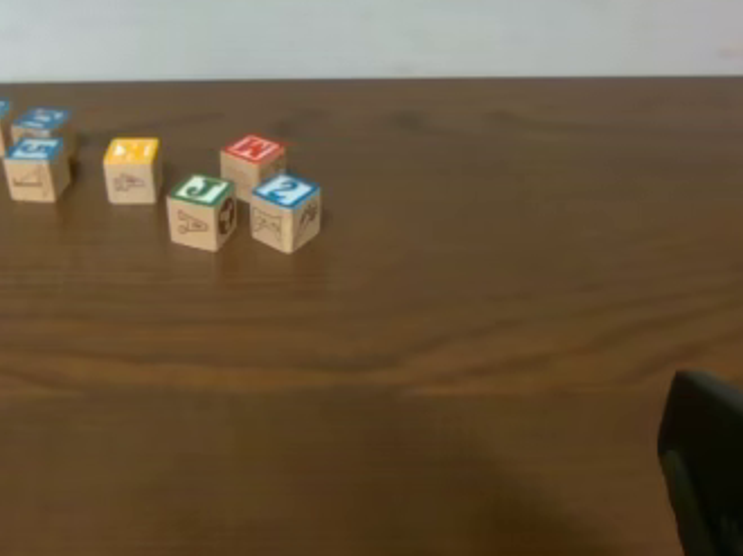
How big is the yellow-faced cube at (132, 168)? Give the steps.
Real size ≈ 4.1 cm
Edge pixels: (132, 138), (132, 203)
Size in pixels = 203 - 138 = 65 px
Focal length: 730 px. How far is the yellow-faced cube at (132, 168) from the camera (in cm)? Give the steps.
Distance from the camera = focal length · real size / size in pixels = 730 · 4.1 / 65 = 46.0 cm
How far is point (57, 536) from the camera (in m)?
0.264
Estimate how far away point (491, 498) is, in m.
0.275
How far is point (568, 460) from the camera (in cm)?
28.8
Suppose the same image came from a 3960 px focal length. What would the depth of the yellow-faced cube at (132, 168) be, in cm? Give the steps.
Distance from the camera = focal length · real size / size in pixels = 3960 · 4.1 / 65 = 249.8 cm
